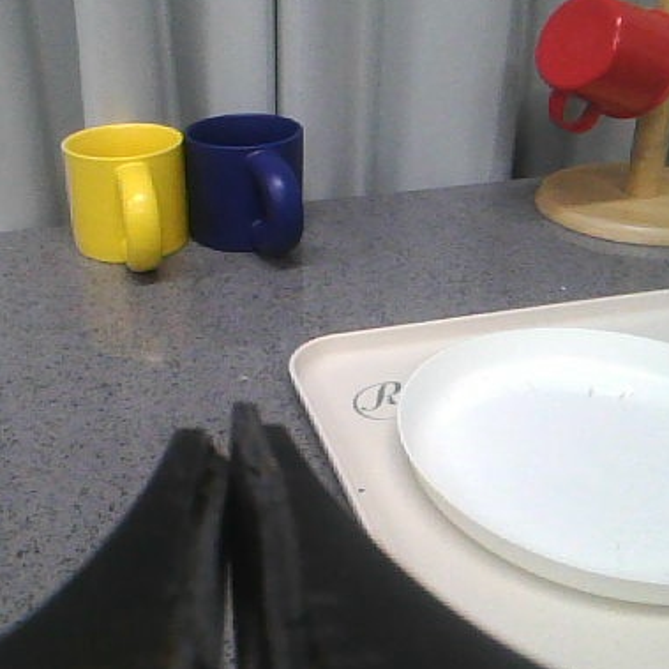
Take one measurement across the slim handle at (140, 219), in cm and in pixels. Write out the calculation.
Real size ≈ 7.5 cm
Endpoints: (134, 162), (146, 271)
Apparent size = √((146 - 134)² + (271 - 162)²) = 110 px
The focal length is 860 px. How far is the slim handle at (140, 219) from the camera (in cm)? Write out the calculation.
Depth = focal length × real size / apparent size = 860 × 7.5 / 110 = 58.6 cm
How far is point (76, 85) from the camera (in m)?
0.68
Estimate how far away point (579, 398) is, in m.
0.45
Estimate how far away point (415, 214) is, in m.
0.69
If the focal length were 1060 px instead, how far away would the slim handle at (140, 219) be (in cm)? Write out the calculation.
Depth = focal length × real size / apparent size = 1060 × 7.5 / 110 = 72.3 cm
